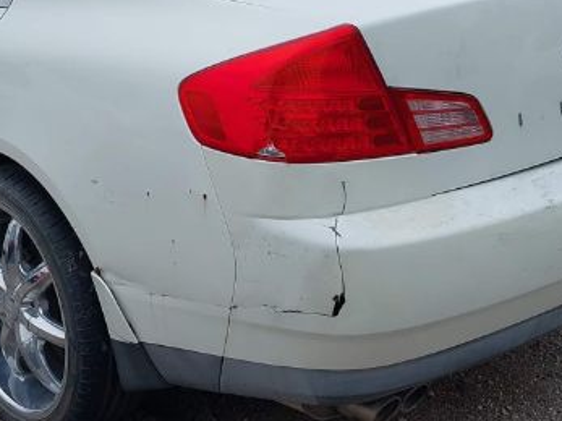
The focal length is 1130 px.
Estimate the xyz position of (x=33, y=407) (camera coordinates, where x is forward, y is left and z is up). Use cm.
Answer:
(312, 69, -55)

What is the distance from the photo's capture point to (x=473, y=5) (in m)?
2.52

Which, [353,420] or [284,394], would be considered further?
[353,420]

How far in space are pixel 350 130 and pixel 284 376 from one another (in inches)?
21.8

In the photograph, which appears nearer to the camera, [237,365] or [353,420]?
[237,365]

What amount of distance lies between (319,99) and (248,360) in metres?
0.59

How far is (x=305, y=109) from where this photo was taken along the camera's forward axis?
7.65 ft

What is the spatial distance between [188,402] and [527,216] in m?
1.27

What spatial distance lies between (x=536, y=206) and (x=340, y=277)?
0.51 metres

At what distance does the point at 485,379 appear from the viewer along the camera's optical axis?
343cm

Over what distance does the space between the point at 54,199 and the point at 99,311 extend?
0.30m

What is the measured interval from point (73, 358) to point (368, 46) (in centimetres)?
109

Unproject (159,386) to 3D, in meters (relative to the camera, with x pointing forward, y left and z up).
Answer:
(2.77, 0.30, -0.43)

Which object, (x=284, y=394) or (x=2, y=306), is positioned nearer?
(x=284, y=394)

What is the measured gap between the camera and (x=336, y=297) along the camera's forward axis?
2.32 meters

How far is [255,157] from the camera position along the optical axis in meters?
2.32

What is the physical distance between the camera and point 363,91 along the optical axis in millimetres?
2362

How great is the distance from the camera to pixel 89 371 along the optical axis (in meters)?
2.81

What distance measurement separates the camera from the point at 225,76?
235 centimetres

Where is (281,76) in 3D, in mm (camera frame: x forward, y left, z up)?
(2330, 1, 275)

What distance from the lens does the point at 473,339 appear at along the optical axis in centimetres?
254
